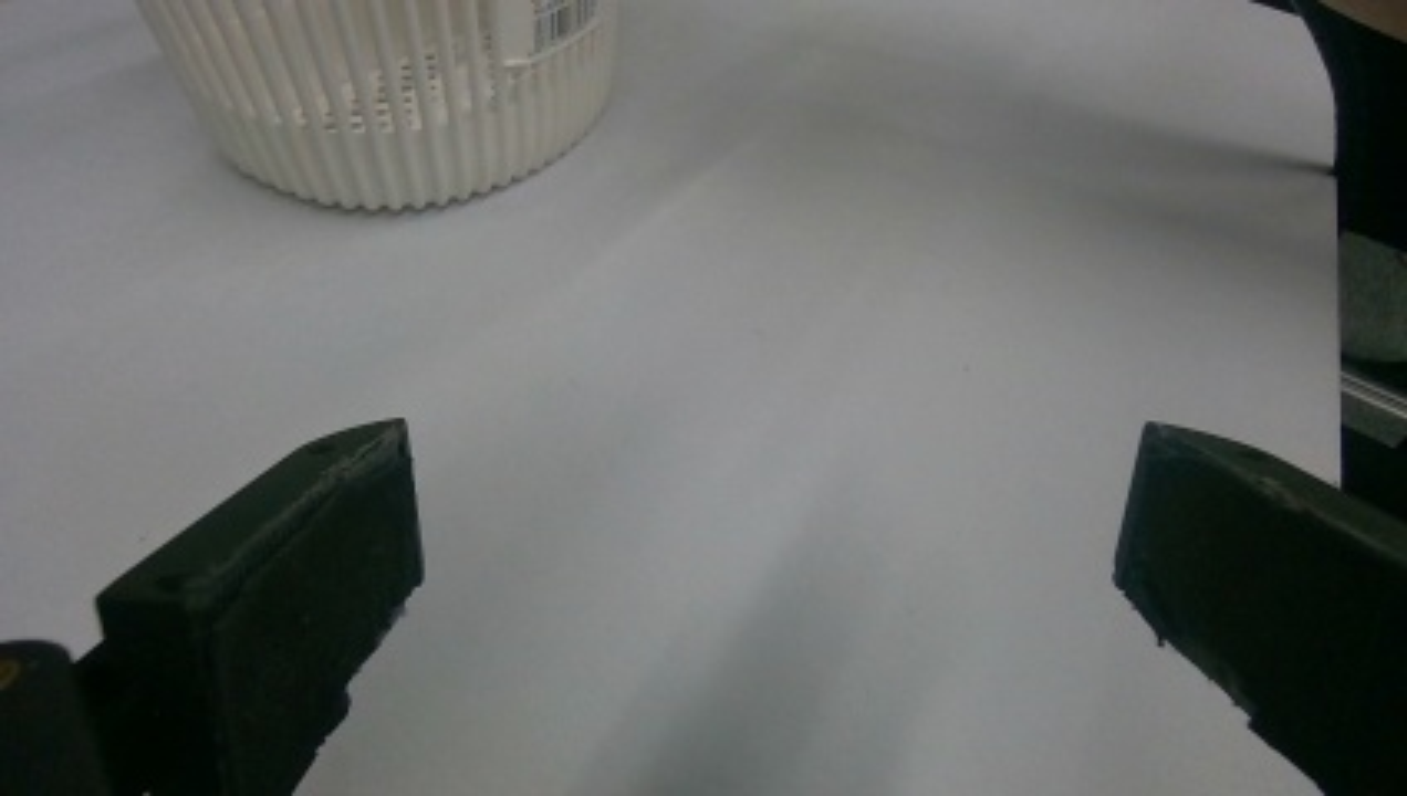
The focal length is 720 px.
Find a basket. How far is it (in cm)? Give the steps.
Pixel: (379, 104)
Edge pixels: (194, 104), (602, 104)
Size in the image = 602 - 194 = 408 px
Actual size ≈ 13.3 cm
Distance = focal length * actual size / size in the image = 720 * 13.3 / 408 = 23.5 cm
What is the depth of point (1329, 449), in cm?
22.2
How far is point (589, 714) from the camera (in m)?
0.153
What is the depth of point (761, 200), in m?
0.272
